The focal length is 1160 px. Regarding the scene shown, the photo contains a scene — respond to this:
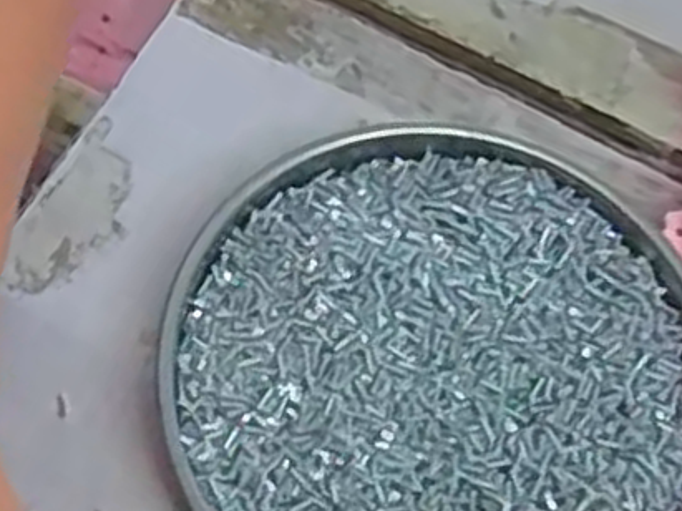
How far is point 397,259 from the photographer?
0.300m

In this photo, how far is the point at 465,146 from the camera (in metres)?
0.317

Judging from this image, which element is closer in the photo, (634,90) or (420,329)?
(420,329)

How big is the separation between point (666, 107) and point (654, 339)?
0.248 feet

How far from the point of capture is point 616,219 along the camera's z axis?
1.025 ft

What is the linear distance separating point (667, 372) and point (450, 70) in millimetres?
109

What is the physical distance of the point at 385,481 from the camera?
29.0 centimetres

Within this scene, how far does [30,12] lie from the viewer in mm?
205

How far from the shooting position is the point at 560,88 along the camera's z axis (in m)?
0.344

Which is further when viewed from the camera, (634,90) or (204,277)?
(634,90)

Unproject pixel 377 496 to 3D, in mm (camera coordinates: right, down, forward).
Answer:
(8, 60, 289)

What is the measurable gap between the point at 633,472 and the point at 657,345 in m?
0.034

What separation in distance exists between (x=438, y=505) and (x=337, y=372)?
41 millimetres

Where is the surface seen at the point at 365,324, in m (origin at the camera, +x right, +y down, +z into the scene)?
(0.006, 0.017, 0.295)

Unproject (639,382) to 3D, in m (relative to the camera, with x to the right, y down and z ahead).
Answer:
(0.073, 0.032, 0.300)

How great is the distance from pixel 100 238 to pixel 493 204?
10.6 centimetres

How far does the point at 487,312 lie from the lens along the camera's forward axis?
0.301 m

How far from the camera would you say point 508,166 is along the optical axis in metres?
0.316

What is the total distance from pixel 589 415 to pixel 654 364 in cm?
2.1

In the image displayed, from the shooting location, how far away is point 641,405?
0.297 metres
